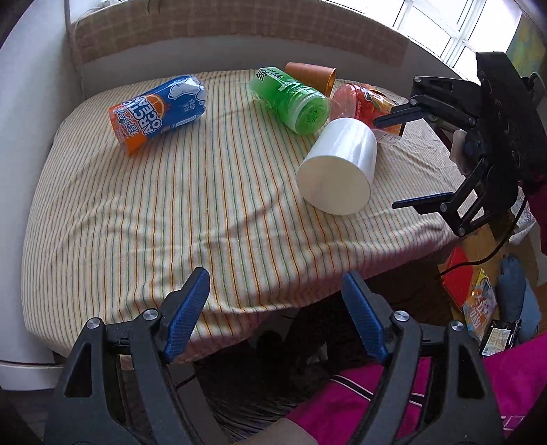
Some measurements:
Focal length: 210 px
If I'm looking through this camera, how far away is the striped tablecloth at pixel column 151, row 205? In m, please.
0.191m.
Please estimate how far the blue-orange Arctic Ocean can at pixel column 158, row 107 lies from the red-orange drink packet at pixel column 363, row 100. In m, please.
0.250m.
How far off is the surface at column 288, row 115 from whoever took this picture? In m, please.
0.243m.
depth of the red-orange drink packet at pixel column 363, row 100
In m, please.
0.225m.
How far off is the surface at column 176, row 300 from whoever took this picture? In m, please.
0.080m.
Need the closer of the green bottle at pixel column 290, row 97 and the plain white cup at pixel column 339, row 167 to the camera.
The plain white cup.
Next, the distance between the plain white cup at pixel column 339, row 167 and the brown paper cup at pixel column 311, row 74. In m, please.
0.227m.
